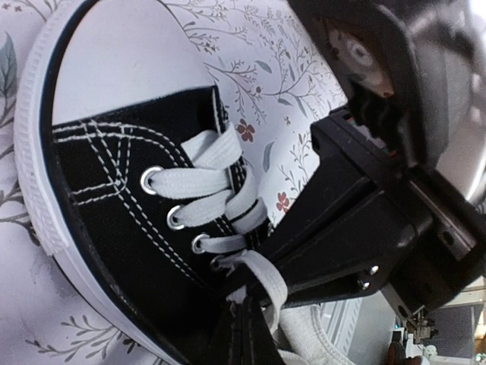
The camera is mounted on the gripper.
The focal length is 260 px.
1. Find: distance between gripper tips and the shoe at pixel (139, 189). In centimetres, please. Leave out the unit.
6.1
